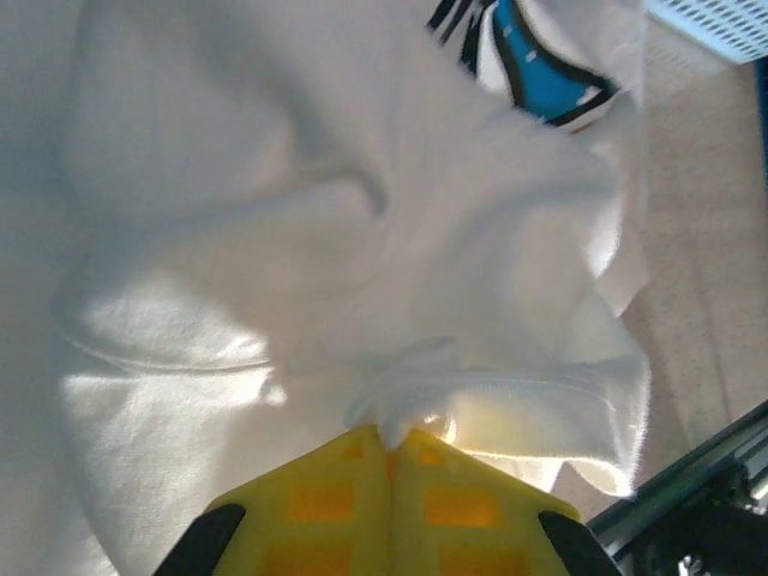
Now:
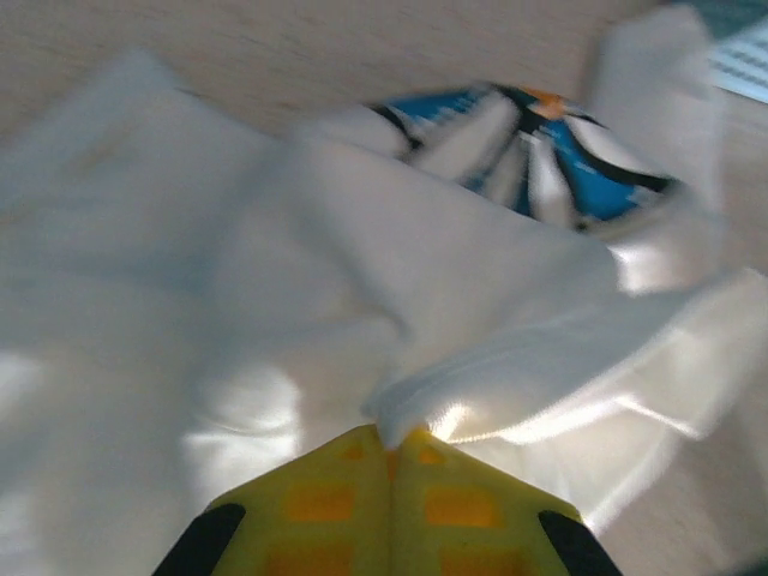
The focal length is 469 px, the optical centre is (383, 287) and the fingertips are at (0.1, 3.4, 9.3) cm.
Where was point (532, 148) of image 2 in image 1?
[481, 19]
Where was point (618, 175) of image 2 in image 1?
[565, 68]
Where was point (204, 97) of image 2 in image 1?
out of view
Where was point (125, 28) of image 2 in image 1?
out of view
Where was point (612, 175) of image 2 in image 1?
[559, 67]
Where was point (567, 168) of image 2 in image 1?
[510, 54]
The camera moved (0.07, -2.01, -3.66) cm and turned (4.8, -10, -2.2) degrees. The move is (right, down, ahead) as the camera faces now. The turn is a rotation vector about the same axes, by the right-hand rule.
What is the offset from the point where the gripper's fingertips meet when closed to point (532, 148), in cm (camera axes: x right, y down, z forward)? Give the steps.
In image 1: (481, 19)
Lens distortion: small
Without the rotation = (481, 19) rotated by (-4.8, 10, 2.2) degrees = (574, 62)
Shift in y = 62 - 148 = -86 px
Pixels from centre = 62 - 287 = -225 px
Depth = (focal length * move down - pixels from centre * move ahead) / shift = (469 * (-2.01) - (-225) * (-3.66)) / (-86) = (-942.69 - 823.5) / (-86) = -1766.19 / (-86) = 20.5 cm
Right of the camera = (x - centre x) * depth / focal length = (532 - 383) * 20.5 / 469 = 6.5 cm
Down from the camera = (y - centre y) * depth / focal length = (148 - 287) * 20.5 / 469 = -6.1 cm
Offset = (right, down, depth) - fingertips = (6.5, -6.1, 20.5) - (0.1, 3.4, 9.3) = (6.4, -9.5, 11.2) cm
Is that point where the fingertips would close? no
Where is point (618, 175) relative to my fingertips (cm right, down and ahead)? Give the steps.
In image 1: (565, 68)
Lens distortion: small
Without the rotation = (565, 68) rotated by (-4.8, 10, 2.2) degrees = (667, 106)
Shift in y = 106 - 175 = -69 px
Pixels from centre = 106 - 287 = -181 px
Depth = (focal length * move down - pixels from centre * move ahead) / shift = (469 * (-2.01) - (-181) * (-3.66)) / (-69) = (-942.69 - 662.46) / (-69) = -1605.15 / (-69) = 23.3 cm
Right of the camera = (x - centre x) * depth / focal length = (618 - 383) * 23.3 / 469 = 11.7 cm
Down from the camera = (y - centre y) * depth / focal length = (175 - 287) * 23.3 / 469 = -5.6 cm
Offset = (right, down, depth) - fingertips = (11.7, -5.6, 23.3) - (0.1, 3.4, 9.3) = (11.6, -9.0, 14.0) cm
Is that point where the fingertips would close? no
